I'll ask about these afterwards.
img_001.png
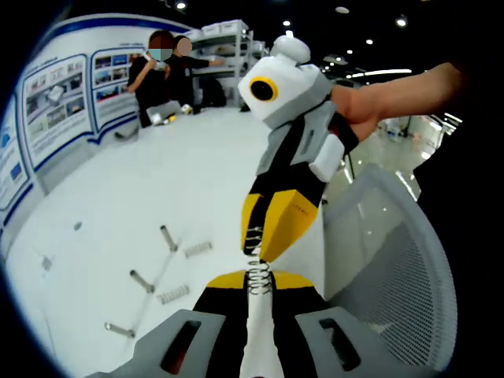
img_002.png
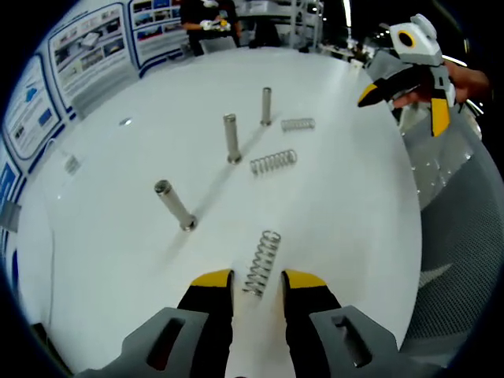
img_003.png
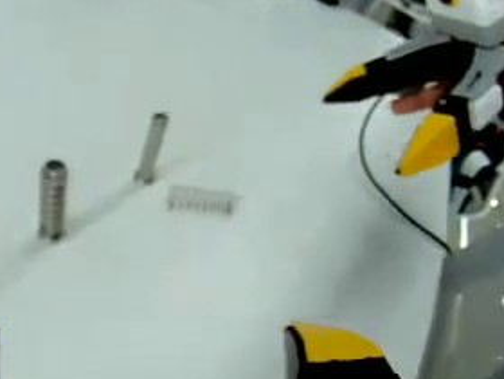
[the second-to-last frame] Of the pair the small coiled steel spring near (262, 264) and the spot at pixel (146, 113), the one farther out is the spot at pixel (146, 113).
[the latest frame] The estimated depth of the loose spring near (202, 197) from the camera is 0.288 m.
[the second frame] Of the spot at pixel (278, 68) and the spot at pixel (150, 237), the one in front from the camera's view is the spot at pixel (150, 237).
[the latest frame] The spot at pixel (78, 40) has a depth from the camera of 0.415 m.
